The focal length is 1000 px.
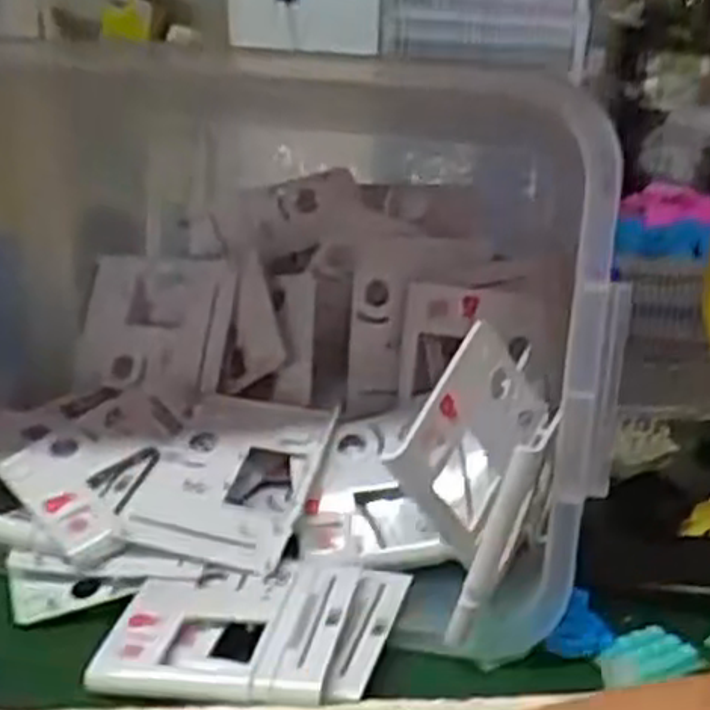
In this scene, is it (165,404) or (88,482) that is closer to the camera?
(88,482)

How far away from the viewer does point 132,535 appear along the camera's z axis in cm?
69.4

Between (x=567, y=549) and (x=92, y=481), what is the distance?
0.351 meters

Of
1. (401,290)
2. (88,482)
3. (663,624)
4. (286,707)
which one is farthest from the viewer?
(401,290)

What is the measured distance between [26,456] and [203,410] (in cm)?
12.7

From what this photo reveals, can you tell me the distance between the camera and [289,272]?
845mm

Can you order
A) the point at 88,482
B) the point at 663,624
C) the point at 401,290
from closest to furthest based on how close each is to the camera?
the point at 663,624 → the point at 88,482 → the point at 401,290

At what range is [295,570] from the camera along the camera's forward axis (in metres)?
0.674

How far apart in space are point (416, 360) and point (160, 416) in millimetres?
204

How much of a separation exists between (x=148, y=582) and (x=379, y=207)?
13.61 inches

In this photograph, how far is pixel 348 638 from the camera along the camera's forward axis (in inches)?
25.14

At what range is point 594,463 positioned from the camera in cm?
59.8

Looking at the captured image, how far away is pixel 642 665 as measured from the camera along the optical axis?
62.7cm

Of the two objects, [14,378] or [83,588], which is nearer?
[83,588]

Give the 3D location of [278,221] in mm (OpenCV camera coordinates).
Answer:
(-63, -111, 869)

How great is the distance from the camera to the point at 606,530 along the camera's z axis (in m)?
0.793

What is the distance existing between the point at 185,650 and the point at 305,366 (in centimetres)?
26.5

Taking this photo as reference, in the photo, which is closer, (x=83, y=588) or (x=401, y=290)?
(x=83, y=588)

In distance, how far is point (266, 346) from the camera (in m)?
0.824

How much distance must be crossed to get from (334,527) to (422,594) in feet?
0.262

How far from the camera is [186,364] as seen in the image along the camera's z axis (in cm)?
88.3

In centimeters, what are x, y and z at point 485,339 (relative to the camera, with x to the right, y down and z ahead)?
(8.1, -1.0, 61.6)

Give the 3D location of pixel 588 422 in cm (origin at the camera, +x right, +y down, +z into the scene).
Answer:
(14.0, 4.0, 58.9)
